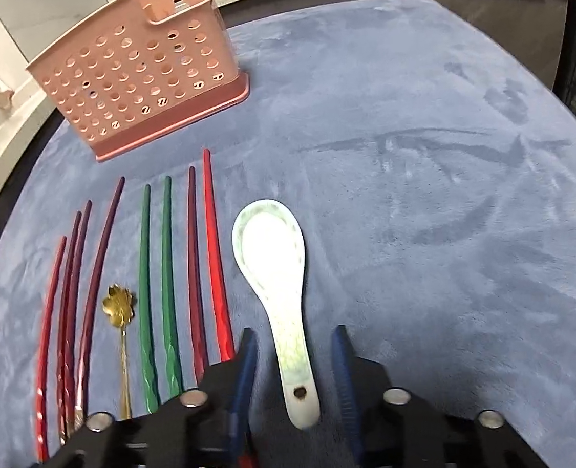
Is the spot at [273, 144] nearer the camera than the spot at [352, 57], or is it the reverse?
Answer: The spot at [273, 144].
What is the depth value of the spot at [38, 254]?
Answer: About 257 mm.
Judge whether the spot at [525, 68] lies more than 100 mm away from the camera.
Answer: Yes.
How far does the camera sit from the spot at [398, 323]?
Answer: About 137 mm.
